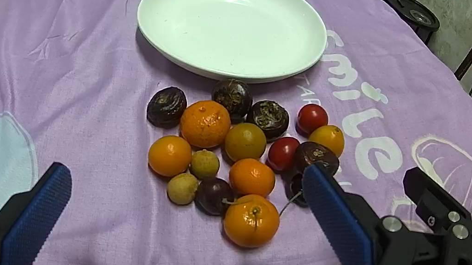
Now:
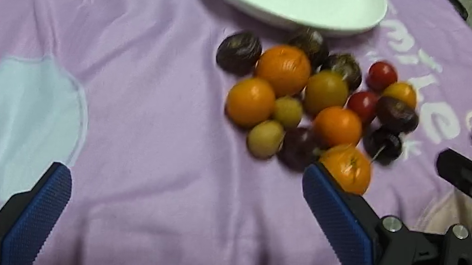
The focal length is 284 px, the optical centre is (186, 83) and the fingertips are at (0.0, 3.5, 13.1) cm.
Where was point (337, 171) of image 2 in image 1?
[240, 220]
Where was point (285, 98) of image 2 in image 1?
[203, 151]
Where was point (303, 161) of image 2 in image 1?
[214, 209]
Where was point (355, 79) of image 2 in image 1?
[279, 126]
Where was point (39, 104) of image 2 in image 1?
[0, 156]
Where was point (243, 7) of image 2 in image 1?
[176, 61]
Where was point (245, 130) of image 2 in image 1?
[165, 180]
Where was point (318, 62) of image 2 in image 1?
[243, 111]
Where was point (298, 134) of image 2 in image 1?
[210, 185]
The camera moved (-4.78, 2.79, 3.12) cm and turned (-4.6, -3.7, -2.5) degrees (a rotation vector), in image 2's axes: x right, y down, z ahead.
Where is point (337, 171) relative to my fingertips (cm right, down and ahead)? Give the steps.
In image 1: (240, 220)
Lens distortion: too large to triangulate
Depth by eye ~ 14.9 cm
Right of the camera ~ 9.2 cm
Down from the camera ~ 5.4 cm
From the fingertips = (right, down, depth) - fingertips = (9.2, 5.4, 14.9) - (0.0, 3.5, 13.1) = (9.2, 1.9, 1.8) cm
Is that point where the fingertips would close? no
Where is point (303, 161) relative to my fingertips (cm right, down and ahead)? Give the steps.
In image 1: (214, 209)
Lens distortion: too large to triangulate
Depth by eye ~ 17.5 cm
Right of the camera ~ 7.9 cm
Down from the camera ~ 5.3 cm
From the fingertips = (right, down, depth) - fingertips = (7.9, 5.3, 17.5) - (0.0, 3.5, 13.1) = (7.9, 1.8, 4.4) cm
Is that point where the fingertips would close? no
